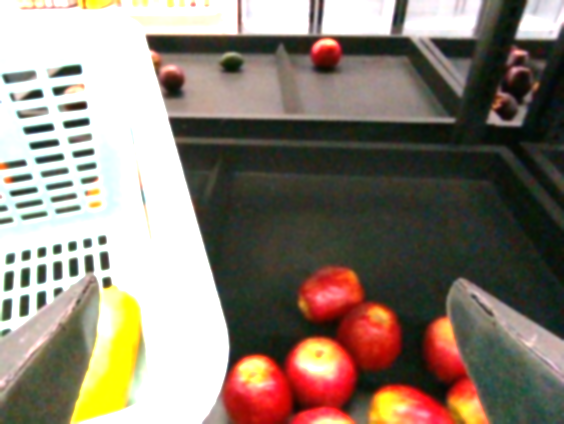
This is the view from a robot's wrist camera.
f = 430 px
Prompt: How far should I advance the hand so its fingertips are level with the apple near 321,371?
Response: 235 millimeters.

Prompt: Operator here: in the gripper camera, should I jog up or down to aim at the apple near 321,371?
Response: Down.

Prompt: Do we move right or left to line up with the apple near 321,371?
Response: Right.

